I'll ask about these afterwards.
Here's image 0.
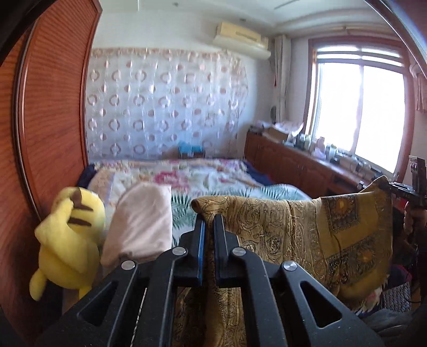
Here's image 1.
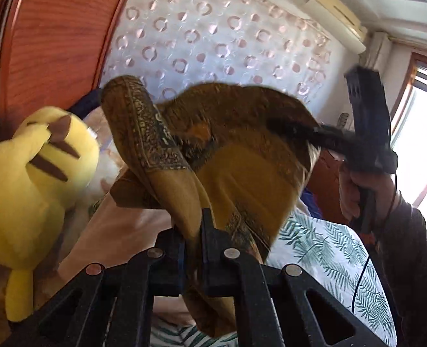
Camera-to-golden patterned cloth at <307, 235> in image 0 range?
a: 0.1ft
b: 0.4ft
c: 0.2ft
b

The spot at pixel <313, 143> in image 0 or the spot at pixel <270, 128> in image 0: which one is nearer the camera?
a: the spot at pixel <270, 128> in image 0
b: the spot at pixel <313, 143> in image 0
b

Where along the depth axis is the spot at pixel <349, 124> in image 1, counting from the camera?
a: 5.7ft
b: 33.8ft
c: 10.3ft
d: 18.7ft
a

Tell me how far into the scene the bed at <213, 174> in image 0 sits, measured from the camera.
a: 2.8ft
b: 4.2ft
b

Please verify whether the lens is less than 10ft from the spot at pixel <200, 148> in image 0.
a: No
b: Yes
b

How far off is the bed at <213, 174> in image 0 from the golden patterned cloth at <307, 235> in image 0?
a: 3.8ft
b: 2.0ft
a

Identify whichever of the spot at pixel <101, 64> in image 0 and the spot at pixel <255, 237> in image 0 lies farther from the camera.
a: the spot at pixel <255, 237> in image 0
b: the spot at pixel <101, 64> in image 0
b

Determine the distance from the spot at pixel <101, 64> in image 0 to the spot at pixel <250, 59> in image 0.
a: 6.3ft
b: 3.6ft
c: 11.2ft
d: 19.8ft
a

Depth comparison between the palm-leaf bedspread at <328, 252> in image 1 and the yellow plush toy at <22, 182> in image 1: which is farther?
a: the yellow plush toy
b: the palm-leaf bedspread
b

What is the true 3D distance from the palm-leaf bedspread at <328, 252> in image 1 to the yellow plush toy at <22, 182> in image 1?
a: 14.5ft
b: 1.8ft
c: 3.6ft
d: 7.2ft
b

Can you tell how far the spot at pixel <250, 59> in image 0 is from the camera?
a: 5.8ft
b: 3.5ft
a

